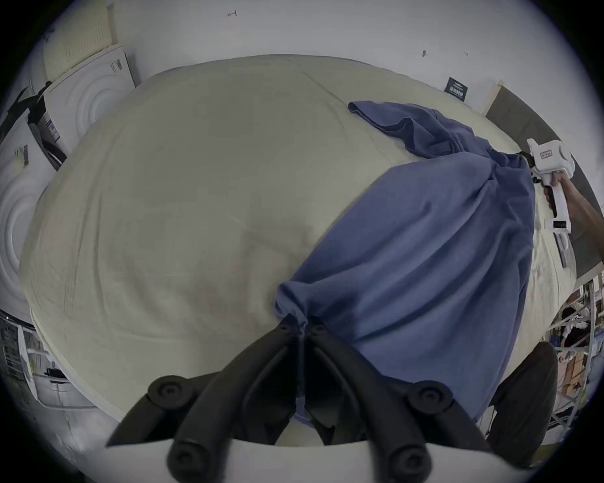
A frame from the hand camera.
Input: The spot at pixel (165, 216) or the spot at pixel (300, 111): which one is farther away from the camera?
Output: The spot at pixel (300, 111)
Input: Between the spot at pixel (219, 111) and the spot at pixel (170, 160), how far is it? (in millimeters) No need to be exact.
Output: 118 millimetres
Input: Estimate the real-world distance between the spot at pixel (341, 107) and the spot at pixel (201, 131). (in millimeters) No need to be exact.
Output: 203 millimetres
